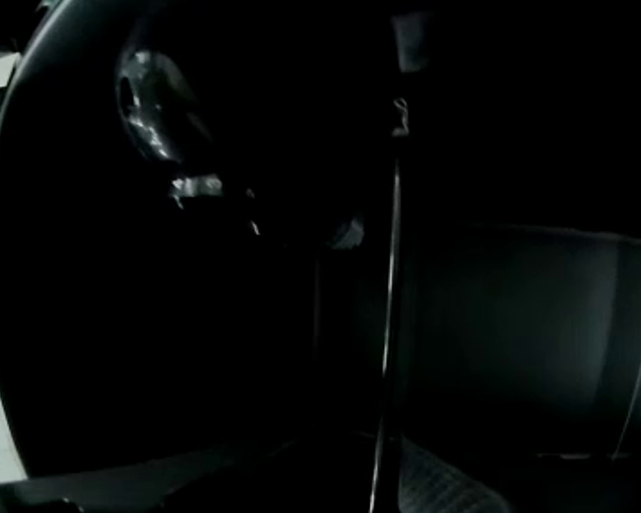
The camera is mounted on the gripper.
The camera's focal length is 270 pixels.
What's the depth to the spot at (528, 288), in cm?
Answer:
24.3 cm
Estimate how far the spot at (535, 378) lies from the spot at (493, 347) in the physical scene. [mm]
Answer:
63 mm
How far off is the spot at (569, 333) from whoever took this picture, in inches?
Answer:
8.6 in
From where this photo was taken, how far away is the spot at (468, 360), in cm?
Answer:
26.0 cm
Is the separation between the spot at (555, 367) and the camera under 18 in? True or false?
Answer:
true
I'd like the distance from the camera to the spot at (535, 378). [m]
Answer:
0.228 m
